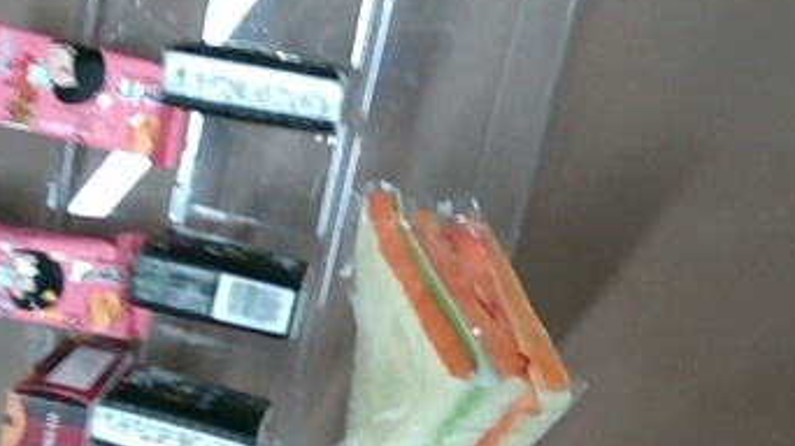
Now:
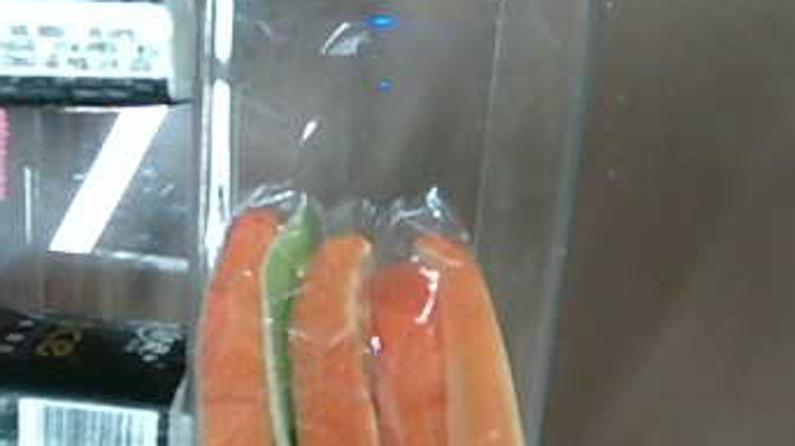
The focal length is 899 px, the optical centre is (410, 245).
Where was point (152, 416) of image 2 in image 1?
[290, 295]
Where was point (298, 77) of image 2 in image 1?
[365, 124]
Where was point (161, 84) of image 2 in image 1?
[331, 124]
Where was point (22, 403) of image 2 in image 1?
[222, 277]
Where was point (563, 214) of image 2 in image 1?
[519, 234]
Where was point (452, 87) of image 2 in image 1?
[460, 144]
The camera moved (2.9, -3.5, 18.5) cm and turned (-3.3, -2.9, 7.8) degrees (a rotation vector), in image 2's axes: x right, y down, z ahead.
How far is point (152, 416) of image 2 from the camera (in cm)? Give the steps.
In image 1: (290, 295)
Lens distortion: small
With the camera's turn undone = (290, 295) rotated by (3.3, 2.9, -7.8) degrees = (340, 256)
Disparity in x = 340 - 152 = 188 px
Pixels from centre = 340 - 410 = -70 px
Depth = (focal length * move right - pixels from centre * move ahead) / disparity = (899 * 2.9 - (-70) * 18.5) / 188 = (2607.1 - (-1295)) / 188 = 3902.1 / 188 = 20.8 cm
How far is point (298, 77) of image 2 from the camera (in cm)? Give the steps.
In image 1: (365, 124)
Lens distortion: small
With the camera's turn undone = (365, 124) rotated by (3.3, 2.9, -7.8) degrees = (391, 75)
Disparity in x = 391 - 298 = 93 px
Pixels from centre = 391 - 410 = -19 px
Depth = (focal length * move right - pixels from centre * move ahead) / disparity = (899 * 2.9 - (-19) * 18.5) / 93 = (2607.1 - (-351.5)) / 93 = 2958.6 / 93 = 31.8 cm
